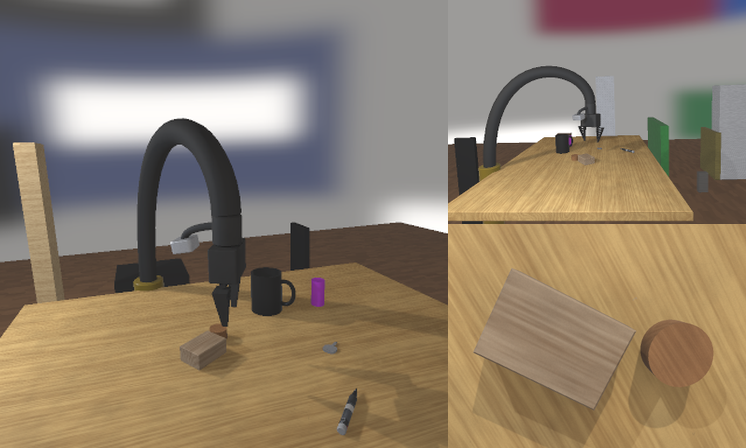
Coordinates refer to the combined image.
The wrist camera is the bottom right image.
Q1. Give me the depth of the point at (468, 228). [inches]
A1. I'd estimate 7.8 in.

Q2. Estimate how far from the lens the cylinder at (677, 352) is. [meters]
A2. I'd estimate 0.193 m.

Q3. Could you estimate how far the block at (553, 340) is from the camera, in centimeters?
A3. Its depth is about 17.9 cm.

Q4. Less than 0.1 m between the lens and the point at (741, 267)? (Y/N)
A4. N

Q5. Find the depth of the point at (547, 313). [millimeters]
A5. 176 mm, roughly.

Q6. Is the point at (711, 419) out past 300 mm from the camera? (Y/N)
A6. N

